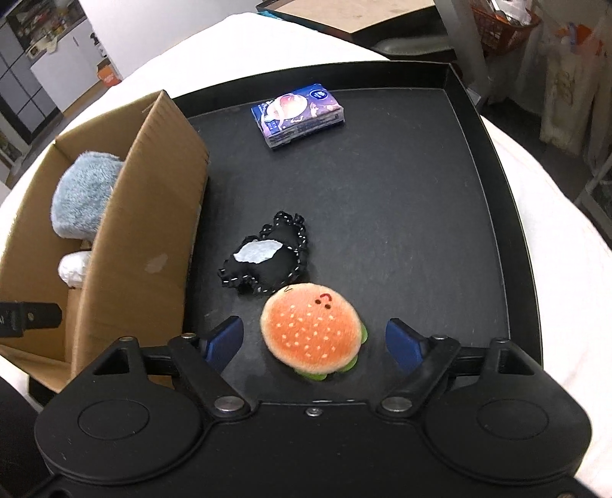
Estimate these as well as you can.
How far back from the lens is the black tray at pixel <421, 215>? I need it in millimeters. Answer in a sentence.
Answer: From the look of it, the black tray at pixel <421, 215> is 188 millimetres from the camera.
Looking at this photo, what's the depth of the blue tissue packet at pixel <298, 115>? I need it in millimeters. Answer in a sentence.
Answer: The z-distance from the camera to the blue tissue packet at pixel <298, 115> is 216 millimetres.
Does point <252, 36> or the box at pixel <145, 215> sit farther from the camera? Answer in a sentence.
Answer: Depth comparison of point <252, 36> and the box at pixel <145, 215>: the farther is point <252, 36>.
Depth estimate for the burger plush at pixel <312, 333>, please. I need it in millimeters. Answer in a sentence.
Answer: The range from the camera to the burger plush at pixel <312, 333> is 135 millimetres.
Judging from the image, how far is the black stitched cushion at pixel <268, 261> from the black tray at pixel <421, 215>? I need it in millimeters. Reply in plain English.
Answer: Straight-line distance, the black stitched cushion at pixel <268, 261> to the black tray at pixel <421, 215>: 109 millimetres.
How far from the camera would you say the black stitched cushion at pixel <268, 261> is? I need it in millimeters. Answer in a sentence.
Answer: Measured from the camera, the black stitched cushion at pixel <268, 261> is 167 millimetres away.
